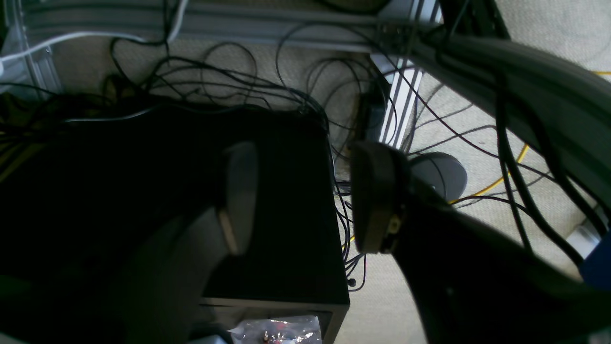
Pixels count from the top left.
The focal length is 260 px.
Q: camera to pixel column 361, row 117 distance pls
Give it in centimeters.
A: roughly 61.8 cm
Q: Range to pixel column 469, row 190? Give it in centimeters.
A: roughly 81.0 cm
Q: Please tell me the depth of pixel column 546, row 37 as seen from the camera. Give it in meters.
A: roughly 0.607 m
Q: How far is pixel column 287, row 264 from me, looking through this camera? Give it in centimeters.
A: roughly 28.0 cm
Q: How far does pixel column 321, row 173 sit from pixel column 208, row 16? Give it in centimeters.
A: roughly 39.1 cm
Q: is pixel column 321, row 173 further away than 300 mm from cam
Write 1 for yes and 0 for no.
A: 1
